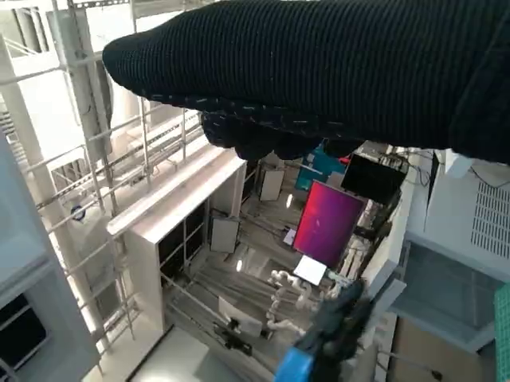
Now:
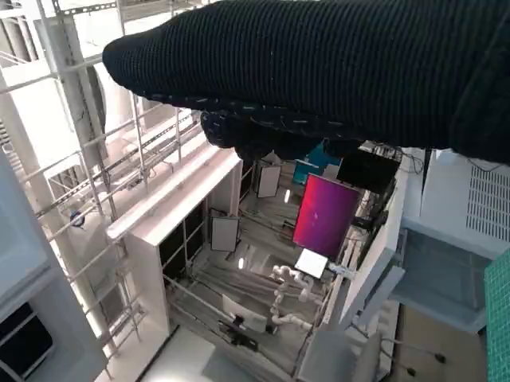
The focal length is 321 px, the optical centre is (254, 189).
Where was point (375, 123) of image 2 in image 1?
on the gripper
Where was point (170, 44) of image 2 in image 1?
on the gripper
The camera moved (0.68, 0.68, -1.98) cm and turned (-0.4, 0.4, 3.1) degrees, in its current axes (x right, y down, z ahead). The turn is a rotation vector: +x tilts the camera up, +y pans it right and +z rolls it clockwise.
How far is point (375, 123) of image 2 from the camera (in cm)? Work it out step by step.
Match in image 1: it moves with the camera, so can't triangulate
Depth ≈ 6.1 cm
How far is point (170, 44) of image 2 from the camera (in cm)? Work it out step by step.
Match in image 1: it moves with the camera, so can't triangulate
Depth ≈ 7.2 cm
